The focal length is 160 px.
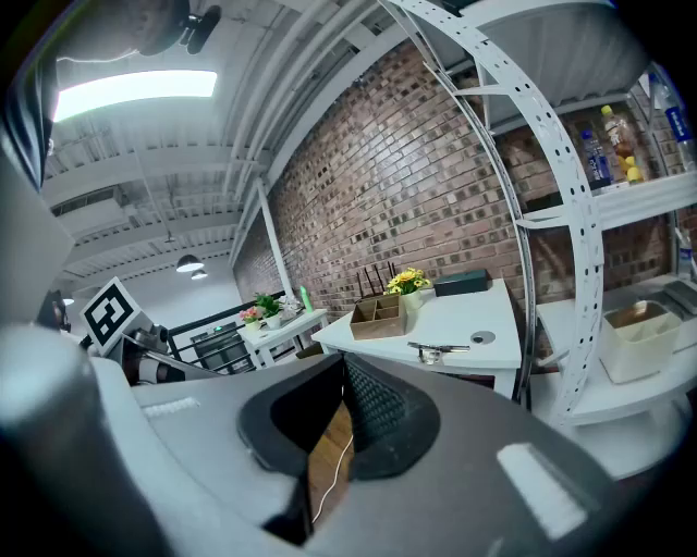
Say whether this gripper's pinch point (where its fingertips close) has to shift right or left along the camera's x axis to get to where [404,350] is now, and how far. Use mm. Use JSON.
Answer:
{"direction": "right", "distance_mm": 168}

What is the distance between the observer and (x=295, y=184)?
154.3 cm

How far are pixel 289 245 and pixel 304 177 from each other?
818mm

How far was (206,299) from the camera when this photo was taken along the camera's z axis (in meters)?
3.752

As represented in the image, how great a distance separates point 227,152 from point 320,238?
156.0cm

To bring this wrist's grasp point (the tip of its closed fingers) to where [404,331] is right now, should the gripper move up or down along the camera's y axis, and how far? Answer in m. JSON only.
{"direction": "down", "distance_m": 0.138}

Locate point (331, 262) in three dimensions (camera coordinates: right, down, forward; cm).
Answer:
(-14.0, -10.5, 145.9)

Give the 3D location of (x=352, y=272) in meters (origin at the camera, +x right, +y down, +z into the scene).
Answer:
(0.040, -0.015, 1.313)

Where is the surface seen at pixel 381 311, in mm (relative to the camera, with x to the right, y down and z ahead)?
(126, 137, 588)

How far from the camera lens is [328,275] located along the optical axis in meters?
1.539

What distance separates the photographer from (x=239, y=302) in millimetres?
4344

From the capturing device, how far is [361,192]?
1063 millimetres

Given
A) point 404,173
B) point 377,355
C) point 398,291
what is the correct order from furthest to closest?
point 404,173 > point 398,291 > point 377,355

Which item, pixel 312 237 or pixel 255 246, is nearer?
pixel 312 237

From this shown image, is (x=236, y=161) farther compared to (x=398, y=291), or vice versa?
(x=236, y=161)

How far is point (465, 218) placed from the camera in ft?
2.242

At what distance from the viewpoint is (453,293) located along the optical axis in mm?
681

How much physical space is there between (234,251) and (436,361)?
501.6 cm

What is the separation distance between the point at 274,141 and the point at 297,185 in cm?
98.3

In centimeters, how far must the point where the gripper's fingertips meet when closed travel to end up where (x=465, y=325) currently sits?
49.1

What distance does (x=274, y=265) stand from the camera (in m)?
2.354

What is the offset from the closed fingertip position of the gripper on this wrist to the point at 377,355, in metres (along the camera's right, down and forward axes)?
(0.101, 0.201, 0.376)

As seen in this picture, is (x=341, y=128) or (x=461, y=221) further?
(x=341, y=128)

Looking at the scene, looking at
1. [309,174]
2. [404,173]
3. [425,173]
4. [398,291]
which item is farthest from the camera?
[309,174]

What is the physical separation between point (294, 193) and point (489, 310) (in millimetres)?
1822

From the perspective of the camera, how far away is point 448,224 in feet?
2.466

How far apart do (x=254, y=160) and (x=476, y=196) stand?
6.915 ft
